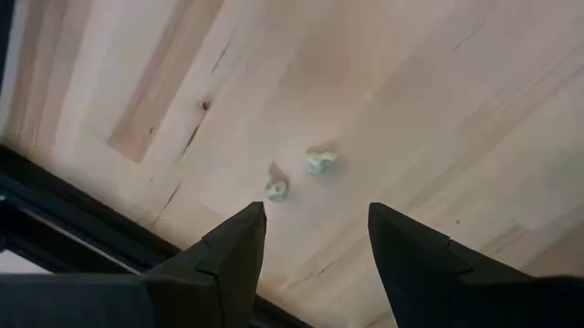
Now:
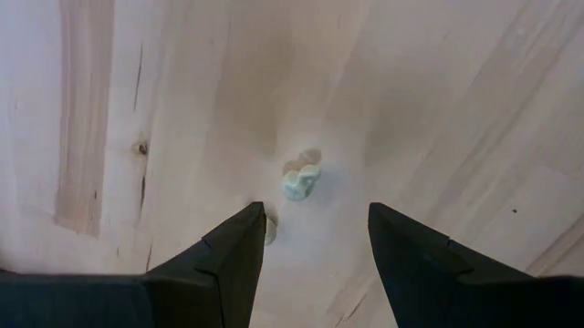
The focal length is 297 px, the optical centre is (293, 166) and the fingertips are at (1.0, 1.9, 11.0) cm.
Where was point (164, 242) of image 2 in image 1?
[193, 182]
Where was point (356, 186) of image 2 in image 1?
[359, 175]
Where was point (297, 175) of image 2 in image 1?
[319, 157]
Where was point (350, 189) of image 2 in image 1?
[354, 176]
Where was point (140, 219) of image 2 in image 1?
[182, 157]
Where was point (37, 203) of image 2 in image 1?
[99, 125]
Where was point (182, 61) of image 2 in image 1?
[260, 52]
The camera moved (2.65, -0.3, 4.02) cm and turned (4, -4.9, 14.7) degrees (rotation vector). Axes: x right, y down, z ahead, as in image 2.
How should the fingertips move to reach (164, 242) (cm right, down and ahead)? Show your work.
In image 1: (193, 182)
Lens distortion: small
Corrected for the turn = (193, 182) rotated by (-4, 4.9, -14.7) degrees = (229, 223)
Parallax in x = 229 - 164 = 65 px
Pixels from centre = 229 - 293 = -64 px
Depth = (focal length · move right - pixels from centre · move ahead) / parallax = (297 · 2.65 - (-64) · 4.02) / 65 = (787.05 - (-257.28)) / 65 = 1044.33 / 65 = 16.1 cm
Right of the camera = (x - centre x) · depth / focal length = (164 - 293) · 16.1 / 297 = -7.0 cm
Down from the camera = (y - centre y) · depth / focal length = (242 - 166) · 16.1 / 297 = 4.1 cm
Offset = (right, down, depth) - fingertips = (-7.0, 4.1, 16.1) - (1.0, 1.9, 11.0) = (-8.0, 2.2, 5.1) cm
Between the fingers? no
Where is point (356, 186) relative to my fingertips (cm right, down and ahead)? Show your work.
In image 1: (359, 175)
Lens distortion: small
Corrected for the turn = (359, 175) rotated by (-4, 4.9, -14.7) degrees = (389, 175)
Parallax in x = 389 - 356 = 33 px
Pixels from centre = 389 - 293 = 96 px
Depth = (focal length · move right - pixels from centre · move ahead) / parallax = (297 · 2.65 - 96 · 4.02) / 33 = (787.05 - 385.92) / 33 = 401.13 / 33 = 12.2 cm
Right of the camera = (x - centre x) · depth / focal length = (356 - 293) · 12.2 / 297 = 2.6 cm
Down from the camera = (y - centre y) · depth / focal length = (186 - 166) · 12.2 / 297 = 0.8 cm
Offset = (right, down, depth) - fingertips = (2.6, 0.8, 12.2) - (1.0, 1.9, 11.0) = (1.6, -1.1, 1.2) cm
Between the fingers? no
